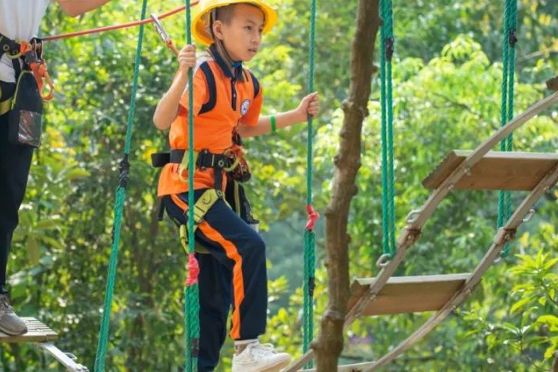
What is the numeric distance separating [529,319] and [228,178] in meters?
9.30

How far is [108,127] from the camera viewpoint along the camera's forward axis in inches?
609

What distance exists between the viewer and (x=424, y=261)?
736 inches

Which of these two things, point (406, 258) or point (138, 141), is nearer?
point (138, 141)

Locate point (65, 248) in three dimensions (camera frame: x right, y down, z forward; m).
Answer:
(-1.27, 0.37, 15.56)

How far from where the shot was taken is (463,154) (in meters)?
5.67

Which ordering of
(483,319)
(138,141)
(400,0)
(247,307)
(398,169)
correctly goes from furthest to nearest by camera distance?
(400,0)
(398,169)
(138,141)
(483,319)
(247,307)

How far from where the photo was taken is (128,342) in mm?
14894

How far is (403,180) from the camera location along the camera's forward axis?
60.7 feet

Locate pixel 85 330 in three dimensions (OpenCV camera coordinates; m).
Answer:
(-1.10, 0.83, 14.92)

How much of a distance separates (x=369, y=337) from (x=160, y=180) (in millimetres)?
23704

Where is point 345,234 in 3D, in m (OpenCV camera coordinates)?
(0.08, 0.06, 3.33)

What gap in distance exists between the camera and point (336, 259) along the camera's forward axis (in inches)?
133

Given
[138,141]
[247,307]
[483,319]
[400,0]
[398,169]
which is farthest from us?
[400,0]

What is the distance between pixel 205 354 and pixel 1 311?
22.6 inches

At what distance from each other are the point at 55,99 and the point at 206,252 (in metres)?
9.60

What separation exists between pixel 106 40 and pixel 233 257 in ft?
31.0

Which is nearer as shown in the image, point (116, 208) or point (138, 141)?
point (116, 208)

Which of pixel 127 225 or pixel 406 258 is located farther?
pixel 406 258

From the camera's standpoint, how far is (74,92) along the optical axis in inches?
622

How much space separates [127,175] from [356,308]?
120 centimetres

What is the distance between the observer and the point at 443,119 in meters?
18.0

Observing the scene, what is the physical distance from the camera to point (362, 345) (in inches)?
1169
